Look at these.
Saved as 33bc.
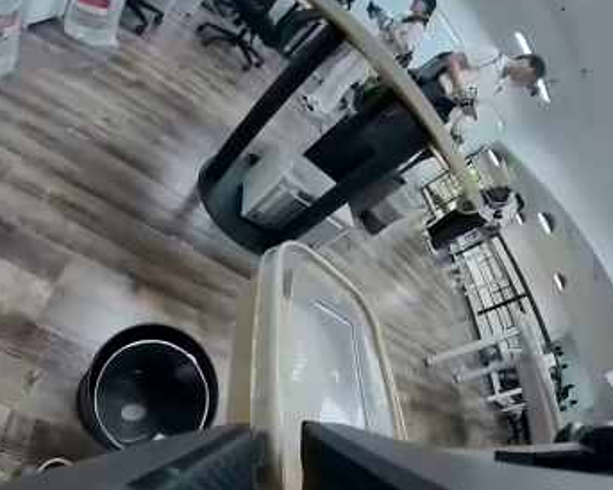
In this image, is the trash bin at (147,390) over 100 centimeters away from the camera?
no

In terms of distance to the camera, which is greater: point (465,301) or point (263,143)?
Probably point (465,301).

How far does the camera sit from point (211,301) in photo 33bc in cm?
Approximately 83.2 centimeters.

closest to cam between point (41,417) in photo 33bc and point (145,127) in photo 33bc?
Point (41,417) in photo 33bc sits closer.

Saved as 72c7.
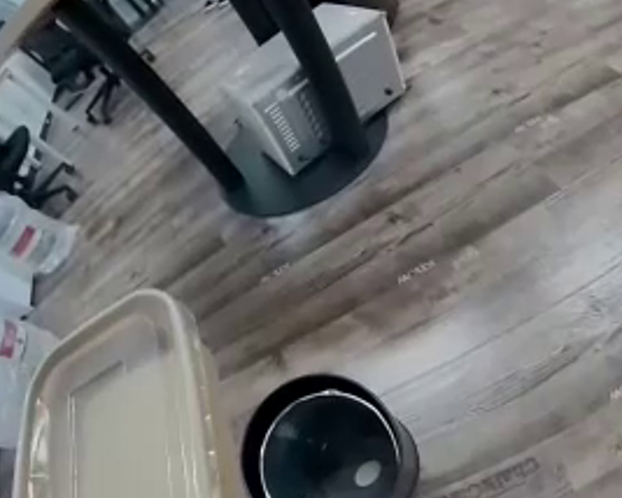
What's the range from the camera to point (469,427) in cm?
Approximately 60.9 centimeters.

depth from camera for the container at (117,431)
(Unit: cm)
12.7 centimeters or so.

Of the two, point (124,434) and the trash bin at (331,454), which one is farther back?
Farther: the trash bin at (331,454)

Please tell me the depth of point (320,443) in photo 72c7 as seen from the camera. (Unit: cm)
Roughly 59.0 centimeters from the viewpoint.

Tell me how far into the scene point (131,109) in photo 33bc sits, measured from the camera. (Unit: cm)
About 102.2 centimeters.

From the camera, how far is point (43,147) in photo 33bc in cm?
Around 64.5 centimeters.

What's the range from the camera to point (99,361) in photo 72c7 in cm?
Maybe 15.2 centimeters.

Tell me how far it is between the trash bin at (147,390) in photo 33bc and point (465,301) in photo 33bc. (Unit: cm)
Approximately 519.9 centimeters.

